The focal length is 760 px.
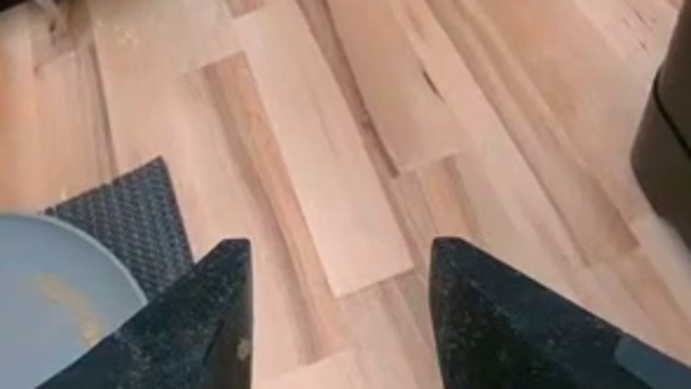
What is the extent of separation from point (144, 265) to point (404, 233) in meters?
0.14

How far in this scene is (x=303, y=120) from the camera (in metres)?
0.43

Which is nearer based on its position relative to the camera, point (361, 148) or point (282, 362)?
point (282, 362)

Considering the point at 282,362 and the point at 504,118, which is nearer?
the point at 282,362

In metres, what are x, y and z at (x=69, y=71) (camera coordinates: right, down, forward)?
(-0.184, -0.082, 0.486)

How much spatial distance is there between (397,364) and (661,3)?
0.810 ft

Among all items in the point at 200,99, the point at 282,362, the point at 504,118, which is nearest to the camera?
the point at 282,362

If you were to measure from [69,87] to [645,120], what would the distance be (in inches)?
13.43

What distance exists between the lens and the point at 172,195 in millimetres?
419

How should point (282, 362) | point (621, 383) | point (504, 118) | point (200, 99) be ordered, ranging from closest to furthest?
point (621, 383)
point (282, 362)
point (504, 118)
point (200, 99)

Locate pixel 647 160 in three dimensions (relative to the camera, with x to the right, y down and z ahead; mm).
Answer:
(135, -16, 355)

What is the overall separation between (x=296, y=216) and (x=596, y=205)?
14.7 centimetres

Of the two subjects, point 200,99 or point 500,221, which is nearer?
point 500,221

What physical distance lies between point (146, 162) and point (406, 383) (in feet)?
0.64

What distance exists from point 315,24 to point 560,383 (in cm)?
41.5

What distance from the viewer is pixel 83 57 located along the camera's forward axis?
48.9cm

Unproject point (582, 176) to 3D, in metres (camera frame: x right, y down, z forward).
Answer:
(0.114, -0.009, 0.381)

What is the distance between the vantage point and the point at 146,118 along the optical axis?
0.45 meters

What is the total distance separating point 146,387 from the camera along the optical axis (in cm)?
6.3

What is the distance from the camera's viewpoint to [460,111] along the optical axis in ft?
1.36

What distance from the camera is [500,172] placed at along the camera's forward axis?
39.1cm

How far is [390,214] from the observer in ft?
1.28

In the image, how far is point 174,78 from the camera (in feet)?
1.52
